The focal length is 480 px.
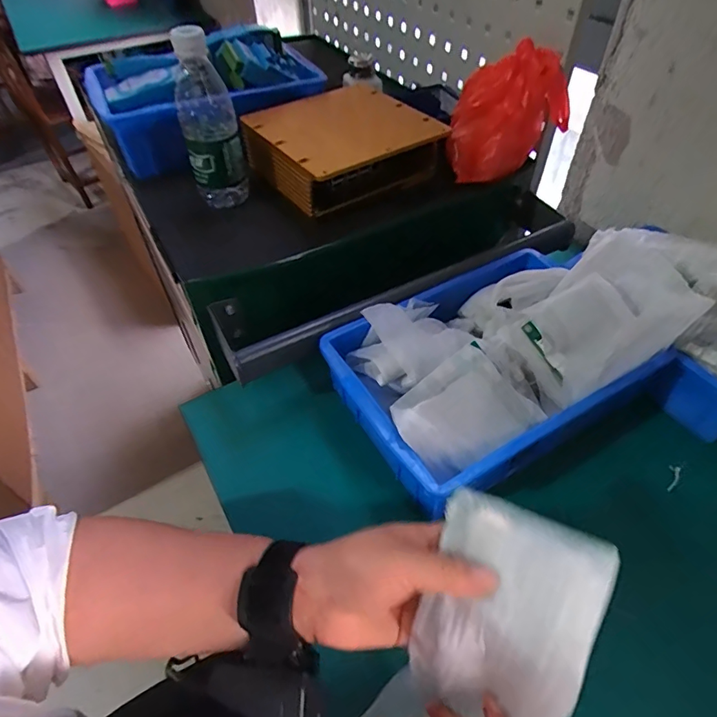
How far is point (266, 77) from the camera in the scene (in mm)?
599

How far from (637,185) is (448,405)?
0.433m

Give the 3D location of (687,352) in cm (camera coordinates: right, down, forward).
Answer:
(31.5, -0.6, 45.8)

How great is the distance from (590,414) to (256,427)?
35.8 centimetres

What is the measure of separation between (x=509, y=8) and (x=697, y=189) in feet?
0.992

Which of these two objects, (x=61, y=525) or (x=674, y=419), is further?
(x=674, y=419)

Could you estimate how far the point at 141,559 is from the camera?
30.9 centimetres

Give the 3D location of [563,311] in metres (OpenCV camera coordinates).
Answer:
(0.187, -0.043, 0.436)

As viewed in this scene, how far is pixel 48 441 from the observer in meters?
1.380

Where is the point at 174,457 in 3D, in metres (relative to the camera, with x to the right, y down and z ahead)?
(-0.546, 0.294, 1.418)

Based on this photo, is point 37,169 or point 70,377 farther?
point 37,169

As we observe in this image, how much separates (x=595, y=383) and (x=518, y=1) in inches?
17.61

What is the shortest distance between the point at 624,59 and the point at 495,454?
0.495 metres

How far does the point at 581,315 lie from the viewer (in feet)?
1.429

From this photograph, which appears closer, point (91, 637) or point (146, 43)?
point (91, 637)

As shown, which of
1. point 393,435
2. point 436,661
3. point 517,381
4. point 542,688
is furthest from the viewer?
point 517,381

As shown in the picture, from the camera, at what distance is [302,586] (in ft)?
0.922

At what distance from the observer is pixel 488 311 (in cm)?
47.9

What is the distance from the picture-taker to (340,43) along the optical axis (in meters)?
0.894

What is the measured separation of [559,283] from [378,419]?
238 millimetres

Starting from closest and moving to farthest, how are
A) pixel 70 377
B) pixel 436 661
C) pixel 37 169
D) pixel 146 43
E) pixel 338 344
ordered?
pixel 436 661, pixel 338 344, pixel 146 43, pixel 70 377, pixel 37 169

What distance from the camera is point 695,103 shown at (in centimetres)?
51.1

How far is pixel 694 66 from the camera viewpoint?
49.6cm
